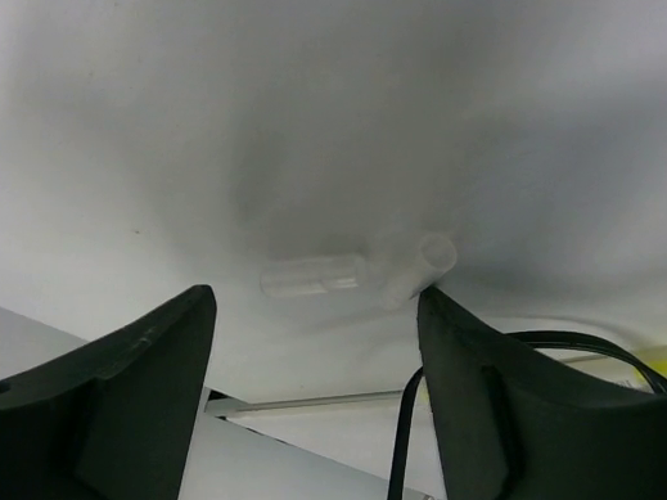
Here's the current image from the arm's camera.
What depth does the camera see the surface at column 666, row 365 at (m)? Approximately 0.146 m
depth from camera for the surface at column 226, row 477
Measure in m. Approximately 0.414 m
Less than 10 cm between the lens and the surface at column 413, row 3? Yes
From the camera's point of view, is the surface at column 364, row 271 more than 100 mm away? Yes
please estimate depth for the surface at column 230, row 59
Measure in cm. Approximately 8.9 cm
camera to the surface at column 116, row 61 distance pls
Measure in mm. Approximately 96 mm
